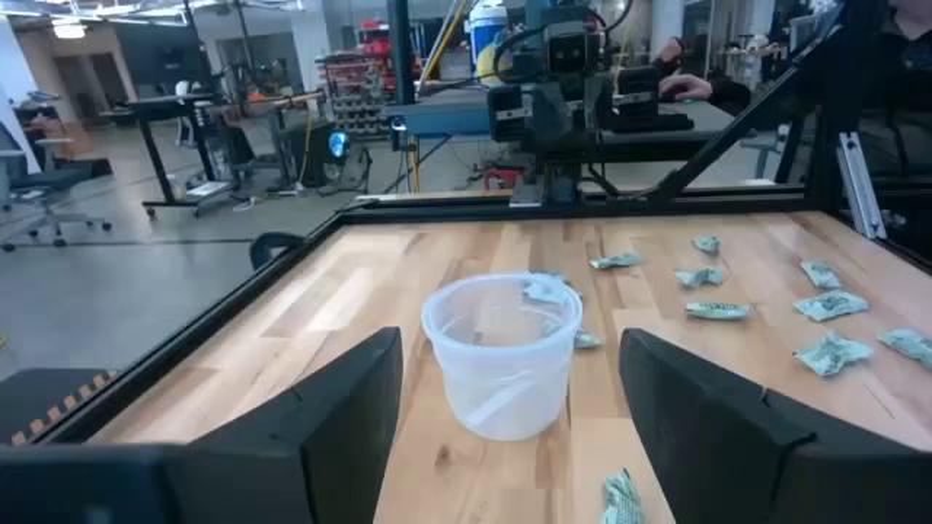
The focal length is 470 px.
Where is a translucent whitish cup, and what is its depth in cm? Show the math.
Position in the image: (500, 319)
Edge pixels: (436, 357), (570, 357)
Span in pixels = 570 - 436 = 134 px
Physical span: about 7.3 cm
Distance = focal length * physical span / span in pixels = 470 * 7.3 / 134 = 25.6 cm
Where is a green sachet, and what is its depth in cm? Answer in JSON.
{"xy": [833, 351], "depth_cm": 30.1}
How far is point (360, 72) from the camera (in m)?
3.36
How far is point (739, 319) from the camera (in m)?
0.34
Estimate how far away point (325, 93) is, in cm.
344.6
